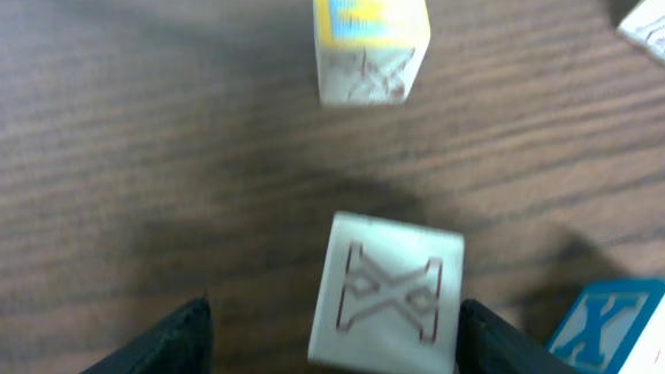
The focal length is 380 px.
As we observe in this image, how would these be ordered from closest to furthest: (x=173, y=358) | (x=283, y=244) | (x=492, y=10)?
(x=173, y=358), (x=283, y=244), (x=492, y=10)

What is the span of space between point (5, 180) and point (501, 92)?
0.535 feet

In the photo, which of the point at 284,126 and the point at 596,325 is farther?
the point at 284,126

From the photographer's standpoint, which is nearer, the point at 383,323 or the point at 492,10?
the point at 383,323

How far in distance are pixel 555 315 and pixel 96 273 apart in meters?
0.133

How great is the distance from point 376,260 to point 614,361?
2.16 inches

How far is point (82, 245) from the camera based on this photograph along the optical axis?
0.109 meters

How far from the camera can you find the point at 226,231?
112 mm

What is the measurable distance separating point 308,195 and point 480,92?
69 millimetres

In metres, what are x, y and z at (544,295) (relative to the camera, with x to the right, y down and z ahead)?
(0.062, 0.032, 0.108)

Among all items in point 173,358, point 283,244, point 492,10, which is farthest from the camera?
point 492,10

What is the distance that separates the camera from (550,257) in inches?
4.39

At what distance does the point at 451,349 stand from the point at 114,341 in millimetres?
89

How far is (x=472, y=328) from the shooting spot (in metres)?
0.084

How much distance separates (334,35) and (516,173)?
0.235 ft

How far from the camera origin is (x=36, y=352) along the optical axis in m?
0.100

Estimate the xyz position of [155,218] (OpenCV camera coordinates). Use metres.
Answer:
(-0.053, 0.009, 0.112)

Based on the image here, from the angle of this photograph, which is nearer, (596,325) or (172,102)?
(596,325)

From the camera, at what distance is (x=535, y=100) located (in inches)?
5.04

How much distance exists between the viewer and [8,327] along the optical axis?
0.335 feet

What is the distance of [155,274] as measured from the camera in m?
0.107

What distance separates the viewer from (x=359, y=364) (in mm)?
75

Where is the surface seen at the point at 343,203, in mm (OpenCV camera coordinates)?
(3, 5, 115)
